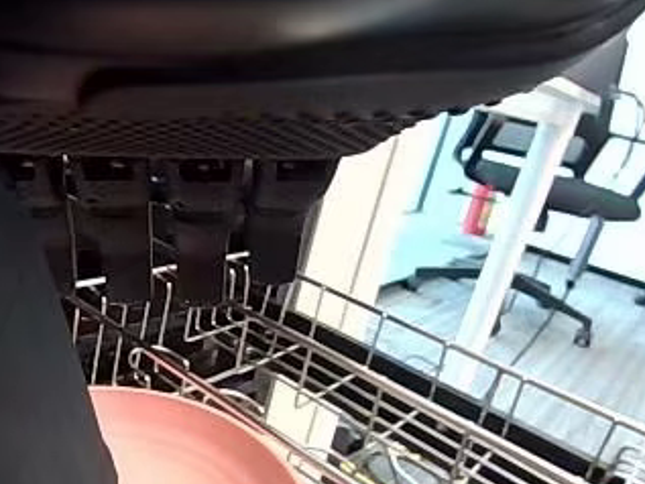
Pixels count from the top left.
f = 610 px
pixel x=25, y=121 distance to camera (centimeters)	6.9
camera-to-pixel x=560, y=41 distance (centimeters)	7.0
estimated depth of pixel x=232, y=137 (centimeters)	8.7
